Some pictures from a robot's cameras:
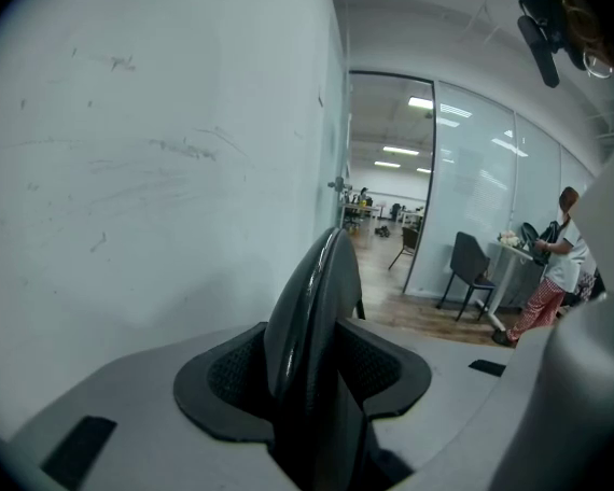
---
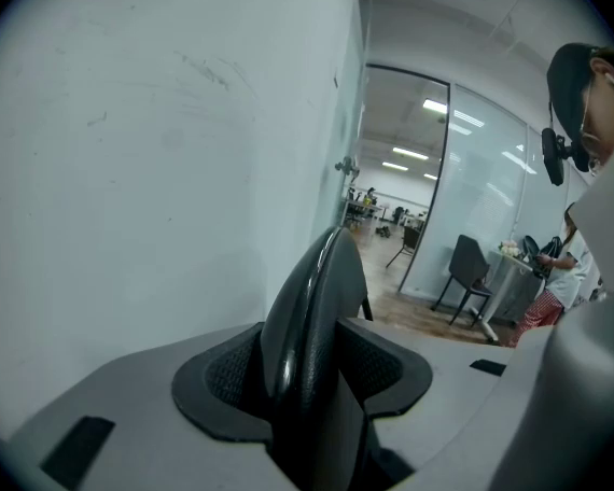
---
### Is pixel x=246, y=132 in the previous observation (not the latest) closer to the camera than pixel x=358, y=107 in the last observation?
Yes.

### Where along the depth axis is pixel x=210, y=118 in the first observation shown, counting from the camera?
172mm.

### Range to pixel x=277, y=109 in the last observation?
293mm.

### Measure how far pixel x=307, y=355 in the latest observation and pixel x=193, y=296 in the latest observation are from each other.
240mm.

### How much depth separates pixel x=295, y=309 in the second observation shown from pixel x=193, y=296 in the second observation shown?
136mm.

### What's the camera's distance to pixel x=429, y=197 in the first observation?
1391mm.

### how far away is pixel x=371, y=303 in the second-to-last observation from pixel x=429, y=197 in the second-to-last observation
1207mm.

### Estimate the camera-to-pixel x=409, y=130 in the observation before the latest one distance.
3624mm.

